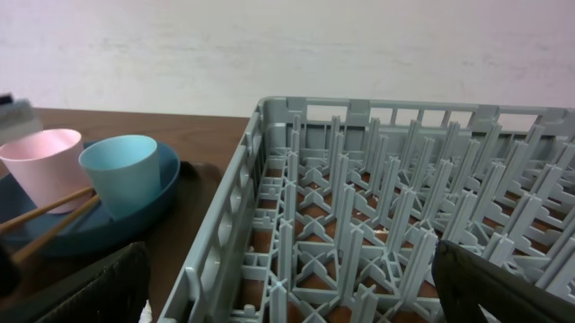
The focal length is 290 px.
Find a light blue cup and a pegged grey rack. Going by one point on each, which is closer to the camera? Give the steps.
Light blue cup: at (106, 157), depth ≈ 32.5 cm
Pegged grey rack: at (346, 191), depth ≈ 26.5 cm
Depths: 26.5 < 32.5
Closer: pegged grey rack
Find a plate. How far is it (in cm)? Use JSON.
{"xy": [94, 232], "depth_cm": 27.5}
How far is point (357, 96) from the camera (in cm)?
57.0
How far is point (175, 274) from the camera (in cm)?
28.2
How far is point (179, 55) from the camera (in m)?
0.57
